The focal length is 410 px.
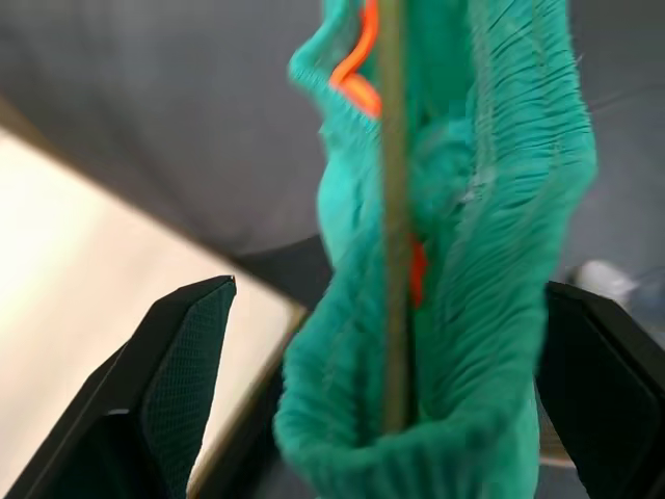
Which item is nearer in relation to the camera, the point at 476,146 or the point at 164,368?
the point at 164,368

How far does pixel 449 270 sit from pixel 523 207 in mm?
22

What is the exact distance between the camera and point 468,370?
0.244ft

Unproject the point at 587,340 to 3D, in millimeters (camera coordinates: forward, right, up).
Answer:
(74, 47, -17)

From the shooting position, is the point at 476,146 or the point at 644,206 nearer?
the point at 476,146

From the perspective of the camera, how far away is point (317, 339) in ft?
0.266

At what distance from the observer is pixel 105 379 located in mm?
64

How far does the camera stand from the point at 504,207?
0.304 feet

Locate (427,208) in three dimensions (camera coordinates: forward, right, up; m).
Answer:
(0.100, 0.024, 0.010)

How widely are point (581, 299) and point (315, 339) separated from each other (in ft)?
0.169

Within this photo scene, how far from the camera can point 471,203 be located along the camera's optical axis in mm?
97

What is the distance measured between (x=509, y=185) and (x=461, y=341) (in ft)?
0.133

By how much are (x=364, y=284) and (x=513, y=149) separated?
0.052 meters

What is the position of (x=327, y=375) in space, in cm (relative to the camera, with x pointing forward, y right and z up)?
(7.6, 0.0, -2.4)

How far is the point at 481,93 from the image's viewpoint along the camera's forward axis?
4.24 inches

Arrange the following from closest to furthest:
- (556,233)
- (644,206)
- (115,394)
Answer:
(115,394) → (556,233) → (644,206)

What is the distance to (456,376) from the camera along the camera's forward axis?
7.5 centimetres

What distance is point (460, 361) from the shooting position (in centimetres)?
7.7

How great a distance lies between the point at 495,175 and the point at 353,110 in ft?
0.142

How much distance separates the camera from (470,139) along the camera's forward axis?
10.7 centimetres

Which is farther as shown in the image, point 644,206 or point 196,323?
point 644,206

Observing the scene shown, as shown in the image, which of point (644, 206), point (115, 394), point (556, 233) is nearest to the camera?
point (115, 394)
